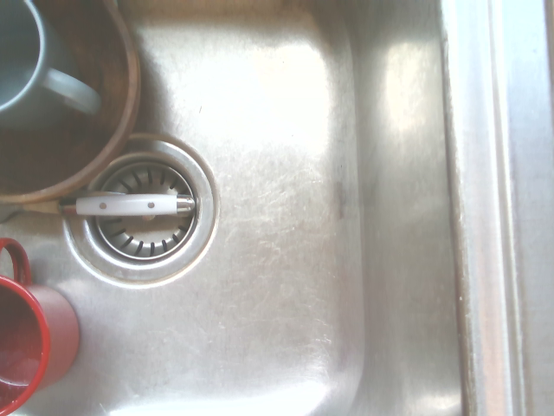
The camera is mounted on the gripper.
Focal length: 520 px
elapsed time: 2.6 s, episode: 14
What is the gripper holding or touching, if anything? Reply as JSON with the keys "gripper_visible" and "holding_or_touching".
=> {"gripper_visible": false, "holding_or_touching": null}
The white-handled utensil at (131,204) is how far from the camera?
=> 40.4 cm
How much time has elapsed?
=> 2.6 s
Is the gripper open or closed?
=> Can't tell, no gripper visible
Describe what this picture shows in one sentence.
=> A metal sink seen from above, with a red mug, a grey mug inside a brown round container, and a white-handled utensil lying across the drain.
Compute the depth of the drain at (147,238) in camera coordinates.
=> 41.8 cm
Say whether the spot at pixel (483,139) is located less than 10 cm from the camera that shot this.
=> no
